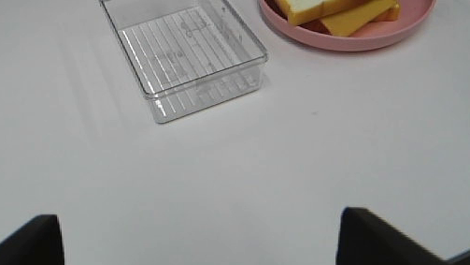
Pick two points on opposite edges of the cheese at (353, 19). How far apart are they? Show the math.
Real size ≈ 9.3 cm
Edge pixels: (322, 31), (395, 5)
Apparent size = sqrt((395 - 322)^2 + (31 - 5)^2) = 77 px
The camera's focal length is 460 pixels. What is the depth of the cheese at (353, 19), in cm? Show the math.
Distance from the camera = focal length * real size / apparent size = 460 * 9.3 / 77 = 55.6 cm
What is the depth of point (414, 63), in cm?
50.6
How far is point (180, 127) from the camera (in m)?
0.47
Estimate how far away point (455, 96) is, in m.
0.47
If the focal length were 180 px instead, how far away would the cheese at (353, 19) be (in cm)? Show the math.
Distance from the camera = focal length * real size / apparent size = 180 * 9.3 / 77 = 21.7 cm
